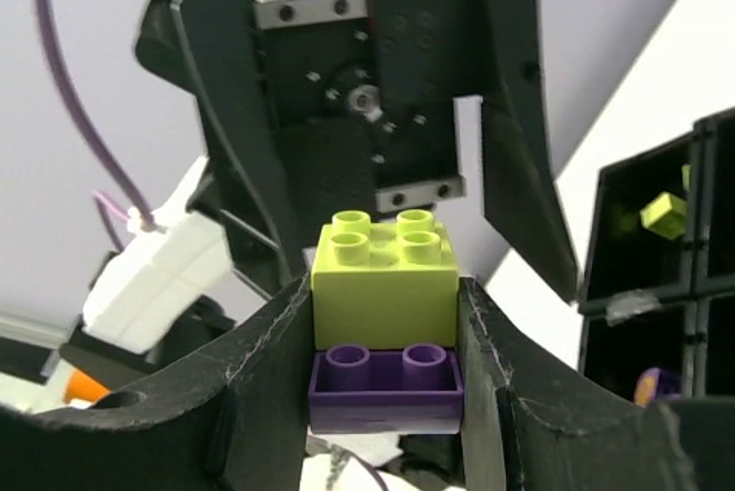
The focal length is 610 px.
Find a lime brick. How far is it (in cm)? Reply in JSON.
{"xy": [383, 277], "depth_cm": 13.1}
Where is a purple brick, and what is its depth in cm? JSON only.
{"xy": [365, 391], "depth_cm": 12.6}
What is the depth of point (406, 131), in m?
0.246
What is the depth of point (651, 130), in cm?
63.6
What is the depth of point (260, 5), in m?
0.205
